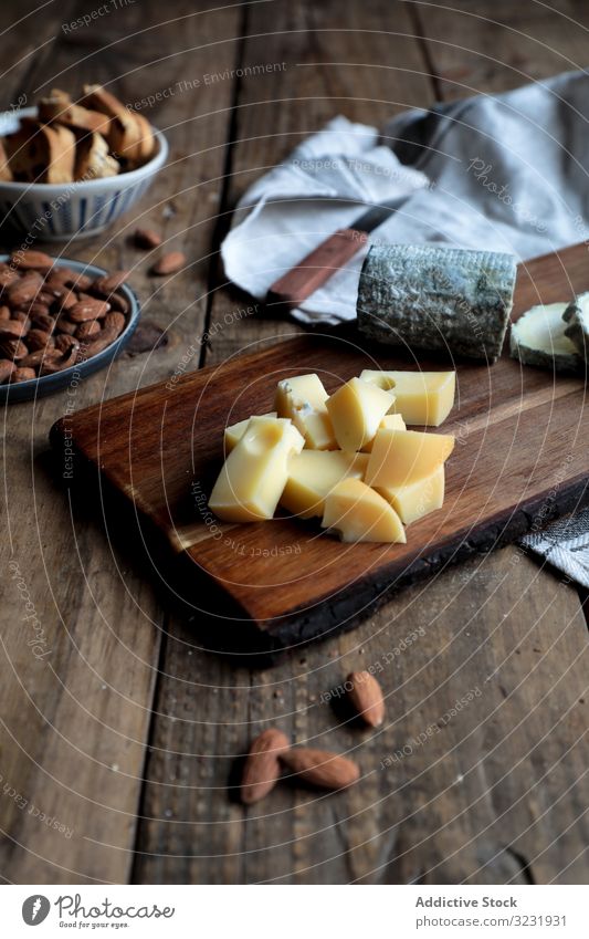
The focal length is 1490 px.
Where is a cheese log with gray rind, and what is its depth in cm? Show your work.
Pixel: (437, 299)
Edges: (358, 289), (511, 308)
Apparent span = √((511 − 358)² + (308 − 289)²) = 154 px
Actual span ≈ 6.0 cm
Depth = focal length × actual span / apparent span = 1490 × 6.0 / 154 = 58.1 cm
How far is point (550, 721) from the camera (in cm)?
46.7
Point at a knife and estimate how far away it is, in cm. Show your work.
Pixel: (328, 258)
Edges: (266, 306), (406, 196)
Apparent span = √((406 − 266)² + (306 − 196)²) = 178 px
Actual span ≈ 8.0 cm
Depth = focal length × actual span / apparent span = 1490 × 8.0 / 178 = 67.0 cm
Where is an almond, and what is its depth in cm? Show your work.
Pixel: (262, 765)
Edges: (248, 804), (276, 730)
Apparent span = √((276 − 248)² + (804 − 730)²) = 79 px
Actual span ≈ 2.4 cm
Depth = focal length × actual span / apparent span = 1490 × 2.4 / 79 = 45.3 cm
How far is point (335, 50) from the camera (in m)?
0.90
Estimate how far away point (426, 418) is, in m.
0.56
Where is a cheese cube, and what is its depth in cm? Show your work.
Pixel: (255, 471)
Edges: (227, 521), (284, 420)
Apparent span = √((284 − 227)² + (521 − 420)²) = 116 px
Actual span ≈ 4.0 cm
Depth = focal length × actual span / apparent span = 1490 × 4.0 / 116 = 51.4 cm
